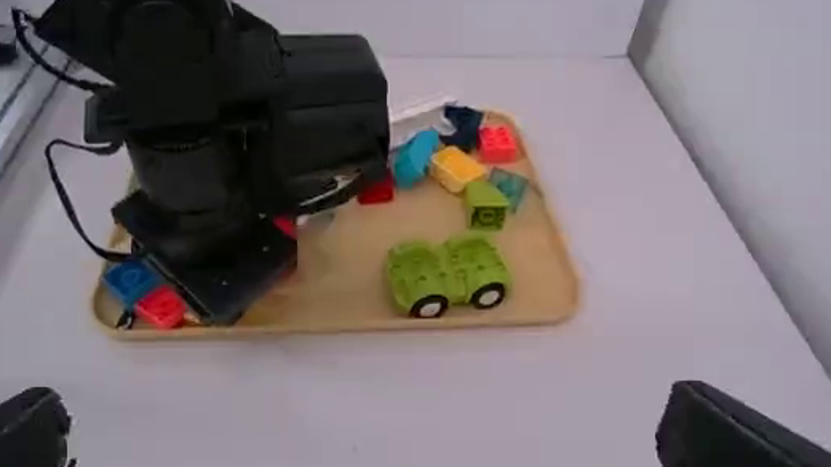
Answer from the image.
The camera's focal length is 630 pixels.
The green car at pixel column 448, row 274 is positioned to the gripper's right.
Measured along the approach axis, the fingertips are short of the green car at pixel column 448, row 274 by 34 cm.
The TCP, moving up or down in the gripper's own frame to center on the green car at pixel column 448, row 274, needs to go 20 cm down.
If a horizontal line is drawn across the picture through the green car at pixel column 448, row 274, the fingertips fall below it.
